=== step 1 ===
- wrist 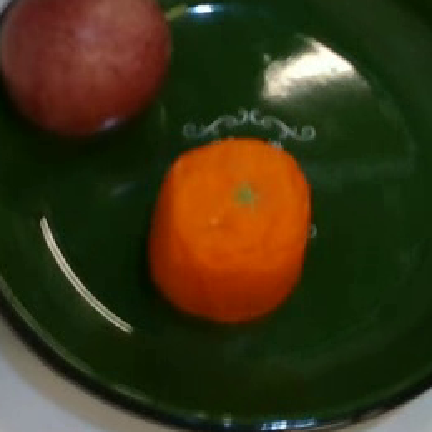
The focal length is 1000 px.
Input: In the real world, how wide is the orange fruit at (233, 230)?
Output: Best guess: 5.8cm.
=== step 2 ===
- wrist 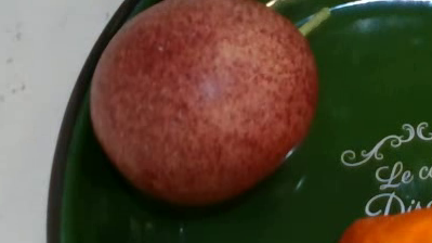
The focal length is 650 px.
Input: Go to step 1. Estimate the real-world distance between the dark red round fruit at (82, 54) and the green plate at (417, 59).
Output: The distance is about 14.9cm.
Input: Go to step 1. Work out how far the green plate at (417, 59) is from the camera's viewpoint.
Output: Somewhere near 42.3cm.
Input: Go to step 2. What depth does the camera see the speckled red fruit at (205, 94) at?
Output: The depth is 17.2cm.
